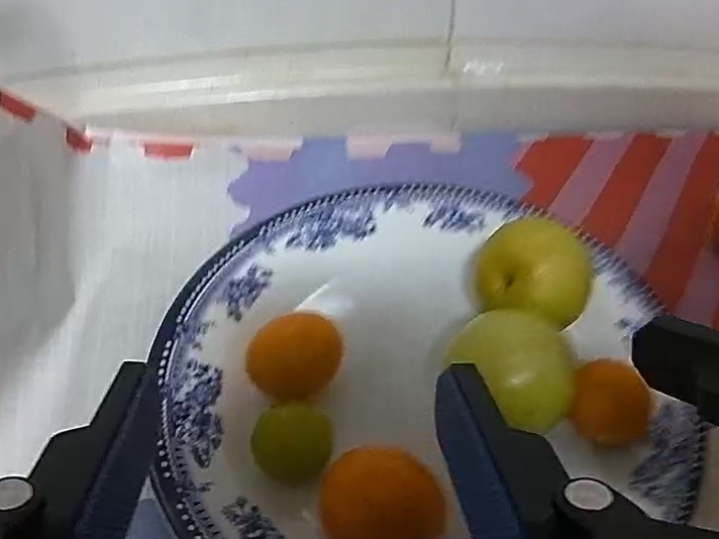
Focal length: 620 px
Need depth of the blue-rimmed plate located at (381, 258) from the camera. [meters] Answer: roughly 0.280 meters
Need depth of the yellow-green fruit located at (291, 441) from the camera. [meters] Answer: roughly 0.197 meters
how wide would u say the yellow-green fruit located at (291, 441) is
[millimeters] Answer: roughly 28 millimeters
